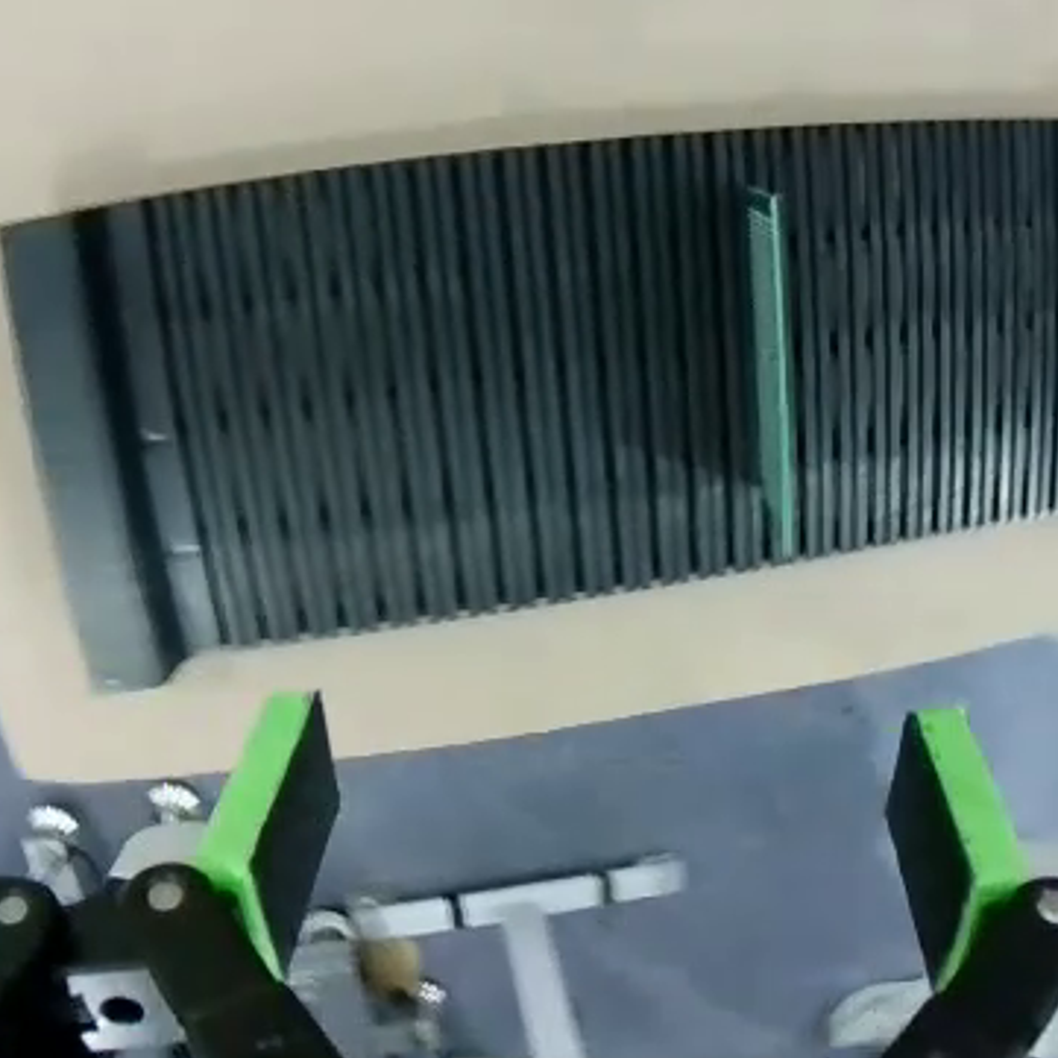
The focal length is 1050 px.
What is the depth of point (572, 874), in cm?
153.4
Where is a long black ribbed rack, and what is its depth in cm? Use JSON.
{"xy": [540, 408], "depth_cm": 39.4}
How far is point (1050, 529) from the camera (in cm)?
47.9
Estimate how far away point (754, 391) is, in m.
0.41
